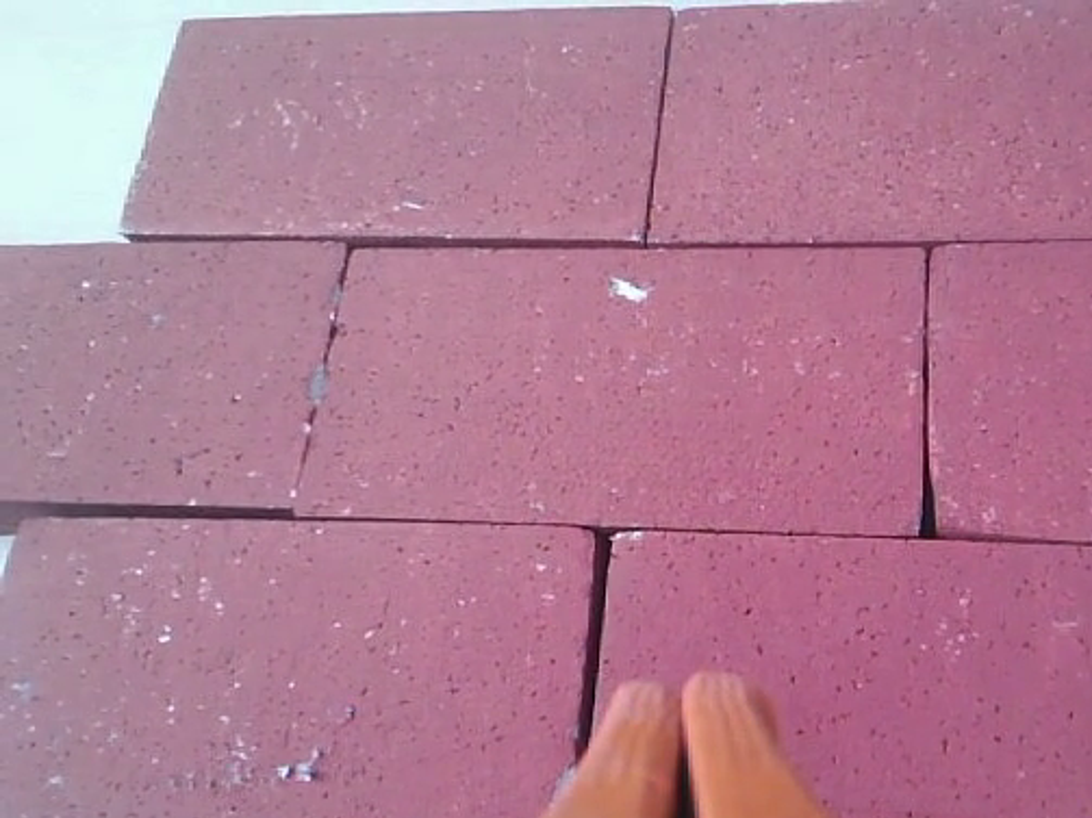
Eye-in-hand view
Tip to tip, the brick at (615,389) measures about 23.3 centimetres.
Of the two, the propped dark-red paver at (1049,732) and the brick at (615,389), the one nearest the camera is the propped dark-red paver.
